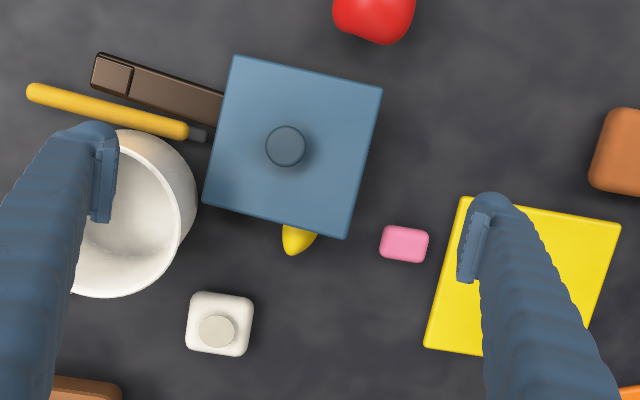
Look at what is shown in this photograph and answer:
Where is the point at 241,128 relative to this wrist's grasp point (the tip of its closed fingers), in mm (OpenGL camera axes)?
(-40, 49, -73)

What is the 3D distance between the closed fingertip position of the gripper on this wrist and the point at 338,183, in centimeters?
7.3

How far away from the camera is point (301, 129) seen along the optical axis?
370 millimetres

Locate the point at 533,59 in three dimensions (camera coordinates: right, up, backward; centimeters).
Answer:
(15.4, 10.2, -38.9)

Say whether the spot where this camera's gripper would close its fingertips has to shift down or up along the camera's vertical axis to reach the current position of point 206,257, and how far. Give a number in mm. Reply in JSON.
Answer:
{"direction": "down", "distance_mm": 46}

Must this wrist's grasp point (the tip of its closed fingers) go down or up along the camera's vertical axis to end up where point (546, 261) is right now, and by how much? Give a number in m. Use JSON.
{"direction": "down", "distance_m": 0.025}

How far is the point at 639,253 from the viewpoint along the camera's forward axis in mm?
429

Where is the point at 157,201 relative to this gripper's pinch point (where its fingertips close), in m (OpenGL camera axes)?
(-0.108, -0.002, -0.102)

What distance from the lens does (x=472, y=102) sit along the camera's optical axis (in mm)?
395

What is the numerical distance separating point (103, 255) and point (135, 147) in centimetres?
10.5

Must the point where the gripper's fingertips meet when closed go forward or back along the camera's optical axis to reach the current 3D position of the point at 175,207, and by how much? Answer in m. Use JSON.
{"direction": "forward", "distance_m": 0.034}

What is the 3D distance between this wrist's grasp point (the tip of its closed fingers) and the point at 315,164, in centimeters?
7.2

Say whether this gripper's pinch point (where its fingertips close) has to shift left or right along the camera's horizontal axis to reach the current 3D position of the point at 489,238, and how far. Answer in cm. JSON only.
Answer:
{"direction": "right", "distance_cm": 9.6}

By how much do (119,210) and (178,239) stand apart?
9.0 cm

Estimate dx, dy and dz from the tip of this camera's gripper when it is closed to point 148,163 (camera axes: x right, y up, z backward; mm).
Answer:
(-90, 21, -26)

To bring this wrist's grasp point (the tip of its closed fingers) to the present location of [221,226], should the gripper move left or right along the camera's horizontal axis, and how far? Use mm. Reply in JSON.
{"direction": "left", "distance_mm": 61}

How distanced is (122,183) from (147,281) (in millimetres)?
90

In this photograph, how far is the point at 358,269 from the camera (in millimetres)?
426

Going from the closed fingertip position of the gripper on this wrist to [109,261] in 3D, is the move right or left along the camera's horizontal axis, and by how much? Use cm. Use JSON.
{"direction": "left", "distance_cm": 14.1}

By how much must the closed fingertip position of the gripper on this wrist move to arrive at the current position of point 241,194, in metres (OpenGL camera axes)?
(-0.041, 0.003, -0.076)
